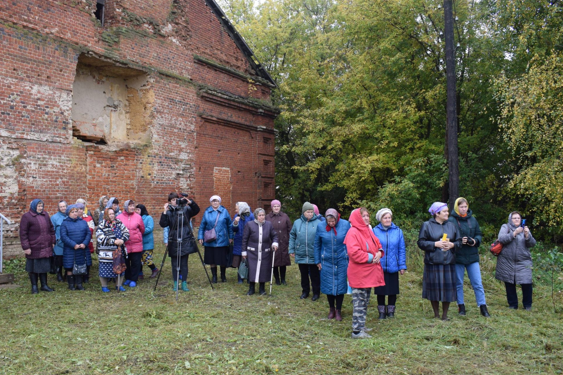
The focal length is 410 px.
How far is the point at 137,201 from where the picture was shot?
12420mm

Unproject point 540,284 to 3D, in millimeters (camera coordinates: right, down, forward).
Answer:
(5399, 2023, 8677)

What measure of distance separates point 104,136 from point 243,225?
6.12m

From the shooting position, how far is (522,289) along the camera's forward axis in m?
6.50

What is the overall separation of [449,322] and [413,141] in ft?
36.0

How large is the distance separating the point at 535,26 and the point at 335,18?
11.0m

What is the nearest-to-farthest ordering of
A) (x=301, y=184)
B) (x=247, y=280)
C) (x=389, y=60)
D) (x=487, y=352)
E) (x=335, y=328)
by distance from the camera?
1. (x=487, y=352)
2. (x=335, y=328)
3. (x=247, y=280)
4. (x=389, y=60)
5. (x=301, y=184)

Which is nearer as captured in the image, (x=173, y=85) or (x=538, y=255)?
(x=538, y=255)

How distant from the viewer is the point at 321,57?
72.9 feet

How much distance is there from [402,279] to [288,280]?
2.68 m

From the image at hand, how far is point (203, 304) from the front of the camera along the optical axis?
22.6ft

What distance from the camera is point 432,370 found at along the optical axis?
429 centimetres

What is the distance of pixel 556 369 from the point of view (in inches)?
167

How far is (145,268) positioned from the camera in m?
10.0

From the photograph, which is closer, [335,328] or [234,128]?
[335,328]

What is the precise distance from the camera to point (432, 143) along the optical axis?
16028 mm

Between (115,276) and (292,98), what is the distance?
13889mm

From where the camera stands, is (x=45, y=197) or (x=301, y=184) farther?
(x=301, y=184)

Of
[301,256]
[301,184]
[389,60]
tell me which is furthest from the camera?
[301,184]

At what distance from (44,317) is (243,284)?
3916 millimetres

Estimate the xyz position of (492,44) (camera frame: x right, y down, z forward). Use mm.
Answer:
(7333, -4970, 14467)

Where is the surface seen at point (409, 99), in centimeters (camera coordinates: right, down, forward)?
(475, -328, 1542)

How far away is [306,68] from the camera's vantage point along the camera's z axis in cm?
2020
